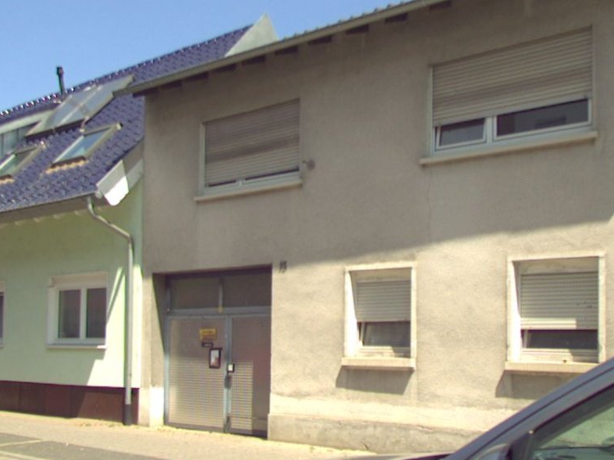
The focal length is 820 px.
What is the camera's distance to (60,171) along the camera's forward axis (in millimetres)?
16693

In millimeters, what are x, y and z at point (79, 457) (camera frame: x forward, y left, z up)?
(10875, 3138, -3039)

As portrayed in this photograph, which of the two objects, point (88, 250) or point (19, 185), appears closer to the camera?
point (88, 250)

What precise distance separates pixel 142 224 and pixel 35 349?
403cm

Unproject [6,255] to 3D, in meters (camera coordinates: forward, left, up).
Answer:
(17.77, 6.62, -0.55)

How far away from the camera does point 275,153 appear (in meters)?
13.3

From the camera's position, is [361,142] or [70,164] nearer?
[361,142]

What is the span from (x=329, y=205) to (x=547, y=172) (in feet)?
10.9

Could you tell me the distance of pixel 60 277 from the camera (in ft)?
54.3

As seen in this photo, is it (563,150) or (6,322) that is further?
(6,322)

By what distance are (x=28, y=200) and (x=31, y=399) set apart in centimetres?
409

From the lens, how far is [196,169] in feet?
46.8

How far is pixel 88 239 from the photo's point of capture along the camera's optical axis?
15909 millimetres

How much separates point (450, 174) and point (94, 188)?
6.65 m

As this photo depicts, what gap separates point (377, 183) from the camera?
466 inches

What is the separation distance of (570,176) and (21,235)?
39.2 ft

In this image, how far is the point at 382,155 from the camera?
11.8m

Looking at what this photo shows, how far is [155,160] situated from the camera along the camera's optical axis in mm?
14973

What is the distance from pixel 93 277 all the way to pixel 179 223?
2.66 metres

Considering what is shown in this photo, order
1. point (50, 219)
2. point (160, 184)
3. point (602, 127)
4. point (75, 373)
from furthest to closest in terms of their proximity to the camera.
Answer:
1. point (50, 219)
2. point (75, 373)
3. point (160, 184)
4. point (602, 127)

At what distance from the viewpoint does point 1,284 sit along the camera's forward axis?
18.0 metres

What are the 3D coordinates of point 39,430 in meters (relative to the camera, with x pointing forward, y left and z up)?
(13.88, 4.69, -3.41)

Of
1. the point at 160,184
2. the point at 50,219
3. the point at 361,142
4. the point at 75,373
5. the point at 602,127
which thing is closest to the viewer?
the point at 602,127
